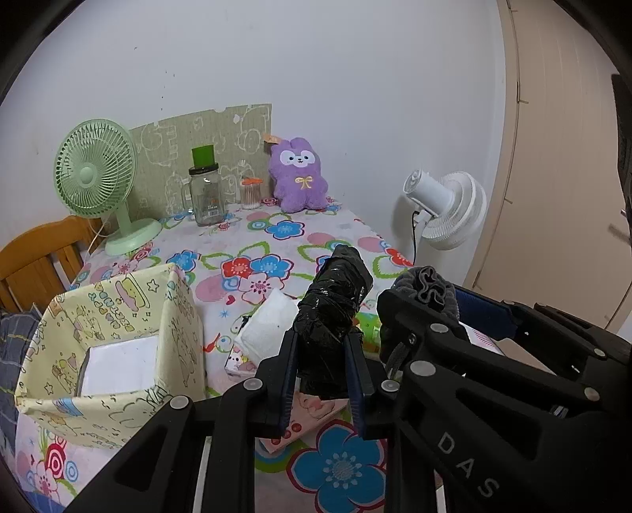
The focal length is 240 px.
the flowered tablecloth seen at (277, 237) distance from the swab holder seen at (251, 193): 19.3 cm
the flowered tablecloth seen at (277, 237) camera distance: 46.6 cm
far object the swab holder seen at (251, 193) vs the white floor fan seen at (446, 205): the white floor fan
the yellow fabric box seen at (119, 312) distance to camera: 20.6 cm
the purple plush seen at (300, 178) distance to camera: 54.8 cm
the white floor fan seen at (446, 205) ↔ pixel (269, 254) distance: 57.8 cm
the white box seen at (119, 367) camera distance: 19.8 cm
